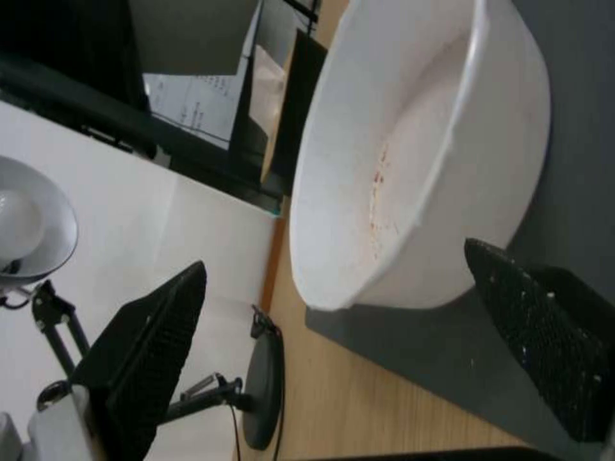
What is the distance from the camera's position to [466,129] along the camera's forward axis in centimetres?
15.7

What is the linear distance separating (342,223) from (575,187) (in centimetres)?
19.9

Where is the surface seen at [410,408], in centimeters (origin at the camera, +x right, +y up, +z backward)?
(9.1, -11.7, -27.4)

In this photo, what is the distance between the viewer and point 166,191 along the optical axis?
2.132ft

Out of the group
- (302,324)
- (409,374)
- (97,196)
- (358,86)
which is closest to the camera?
(409,374)

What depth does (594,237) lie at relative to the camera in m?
0.17

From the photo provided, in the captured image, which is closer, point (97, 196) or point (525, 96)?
point (525, 96)

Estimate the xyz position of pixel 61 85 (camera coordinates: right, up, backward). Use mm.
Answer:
(-483, 215, -609)

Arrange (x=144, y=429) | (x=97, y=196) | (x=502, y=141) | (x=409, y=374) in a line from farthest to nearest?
(x=97, y=196) → (x=409, y=374) → (x=502, y=141) → (x=144, y=429)

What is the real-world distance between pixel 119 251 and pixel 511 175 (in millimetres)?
664

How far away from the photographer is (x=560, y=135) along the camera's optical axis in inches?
7.73

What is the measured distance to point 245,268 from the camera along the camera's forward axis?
675 mm

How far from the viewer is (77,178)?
592 millimetres

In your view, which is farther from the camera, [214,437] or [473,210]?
[214,437]

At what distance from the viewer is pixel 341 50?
338mm

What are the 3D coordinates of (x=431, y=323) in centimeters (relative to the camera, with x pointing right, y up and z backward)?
(10.5, -5.8, -26.4)

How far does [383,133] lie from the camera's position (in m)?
0.36

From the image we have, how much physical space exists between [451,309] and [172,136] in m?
0.61

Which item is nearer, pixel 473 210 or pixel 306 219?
pixel 473 210

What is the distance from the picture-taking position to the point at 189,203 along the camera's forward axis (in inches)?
24.70

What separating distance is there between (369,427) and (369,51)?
0.29m

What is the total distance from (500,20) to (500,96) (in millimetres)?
28

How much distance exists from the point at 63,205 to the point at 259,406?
39.1 cm
